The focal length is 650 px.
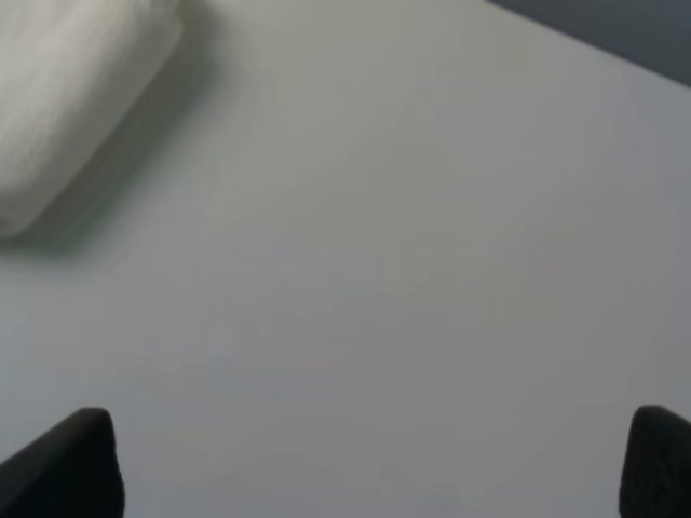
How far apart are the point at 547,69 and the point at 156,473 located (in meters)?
0.39

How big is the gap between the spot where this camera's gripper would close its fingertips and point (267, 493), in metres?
0.28

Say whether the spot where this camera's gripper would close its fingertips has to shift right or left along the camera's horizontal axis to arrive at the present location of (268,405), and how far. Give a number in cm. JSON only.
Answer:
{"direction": "left", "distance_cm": 5.0}

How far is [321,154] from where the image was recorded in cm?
44.5

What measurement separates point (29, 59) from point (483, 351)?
344 millimetres

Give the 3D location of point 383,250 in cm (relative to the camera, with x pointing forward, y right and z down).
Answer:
(42.9, 2.6, -0.8)

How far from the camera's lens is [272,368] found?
398 mm

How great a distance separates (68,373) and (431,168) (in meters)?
0.27

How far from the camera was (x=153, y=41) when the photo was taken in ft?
1.44

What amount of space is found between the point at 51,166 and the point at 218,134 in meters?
0.11

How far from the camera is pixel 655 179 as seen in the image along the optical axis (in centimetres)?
46.6

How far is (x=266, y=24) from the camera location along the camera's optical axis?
472 mm

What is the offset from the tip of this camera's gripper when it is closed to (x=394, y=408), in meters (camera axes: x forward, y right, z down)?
(0.279, 0.026, 0.058)

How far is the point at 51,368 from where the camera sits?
38.6cm

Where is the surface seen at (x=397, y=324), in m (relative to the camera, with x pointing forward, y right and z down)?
(0.415, 0.035, 0.039)

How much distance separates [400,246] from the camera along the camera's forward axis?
0.43 metres

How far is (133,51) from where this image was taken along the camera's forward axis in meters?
0.43

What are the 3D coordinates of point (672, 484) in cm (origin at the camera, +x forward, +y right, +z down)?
(10.2, 5.1, 3.4)

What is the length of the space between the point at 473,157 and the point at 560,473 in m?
0.21

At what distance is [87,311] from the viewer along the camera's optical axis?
0.40 meters

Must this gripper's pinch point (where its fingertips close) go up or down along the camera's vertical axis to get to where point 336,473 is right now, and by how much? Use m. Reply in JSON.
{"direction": "down", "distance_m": 0.092}

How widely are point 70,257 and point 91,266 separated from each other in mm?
14
